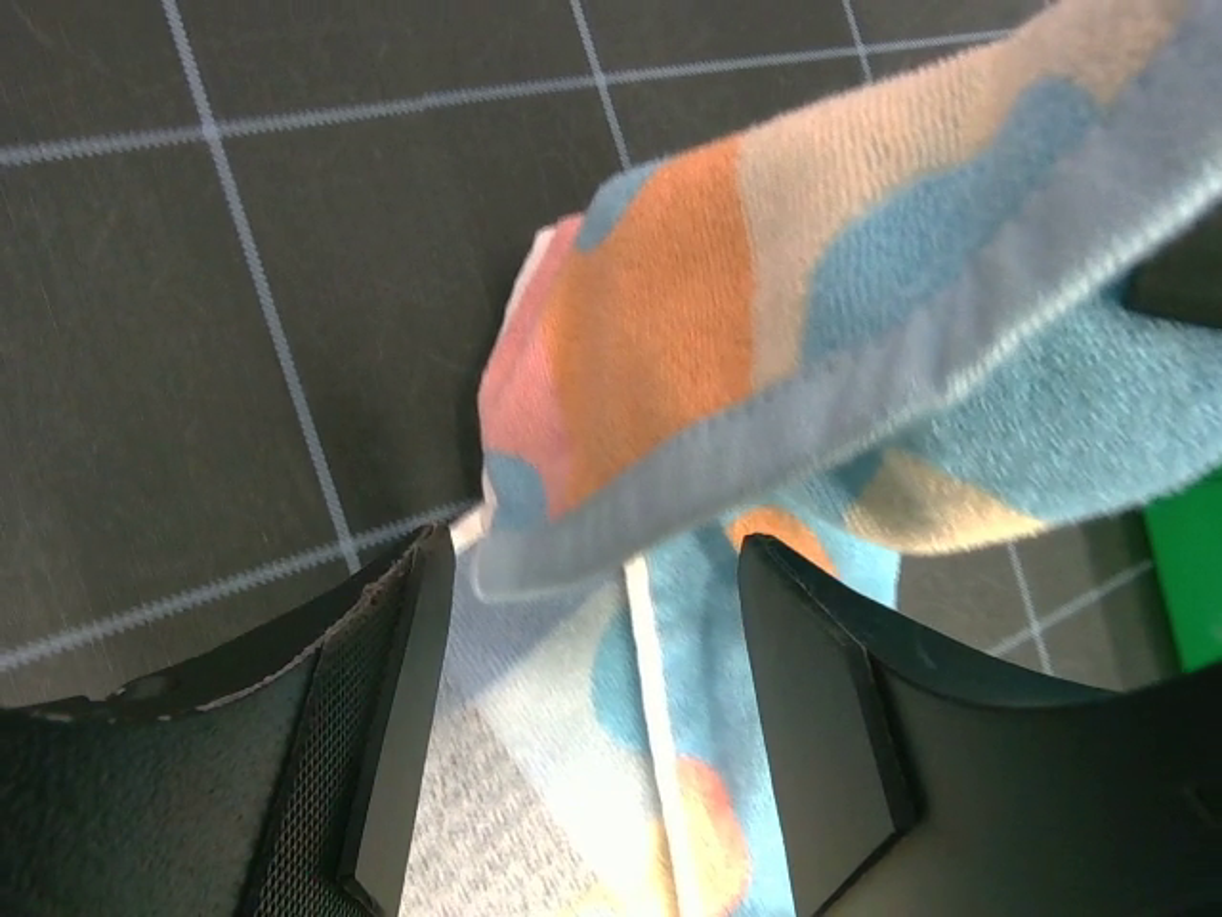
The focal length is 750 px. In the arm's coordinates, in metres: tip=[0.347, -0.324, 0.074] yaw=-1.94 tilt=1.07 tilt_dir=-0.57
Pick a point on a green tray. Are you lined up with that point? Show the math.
Green tray: at (1186, 520)
Going straight down, the gripper lands at: (596, 554)
Gap right in the picture ~ 0.253 m
Gap up in the picture ~ 0.017 m
Picture right, in the arm's axes = (cos(yaw), sin(yaw)) = (cos(-1.94), sin(-1.94)) = (-0.361, -0.933)
Picture up, in the arm's axes = (-sin(yaw), cos(yaw)) = (0.933, -0.361)
Move = gap right * picture right + gap up * picture up = 0.253 * (-0.361, -0.933) + 0.017 * (0.933, -0.361) = (-0.075, -0.242) m
New position = tip + move = (0.347, -0.324) + (-0.075, -0.242) = (0.272, -0.566) m
Distance to move = sqrt((-0.075)**2 + (-0.242)**2) = 0.253 m
Lined up (within 0.02 m)? 0.253 >= 0.02, so no
